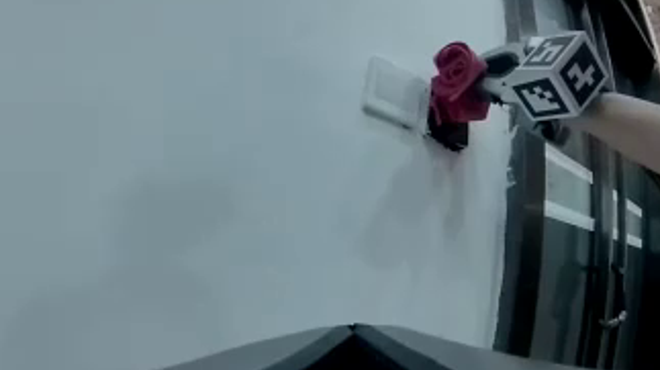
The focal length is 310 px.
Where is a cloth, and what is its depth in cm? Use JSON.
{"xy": [456, 103], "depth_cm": 41.6}
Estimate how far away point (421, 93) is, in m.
0.435
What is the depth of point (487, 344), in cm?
42.3
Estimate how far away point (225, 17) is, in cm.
31.8
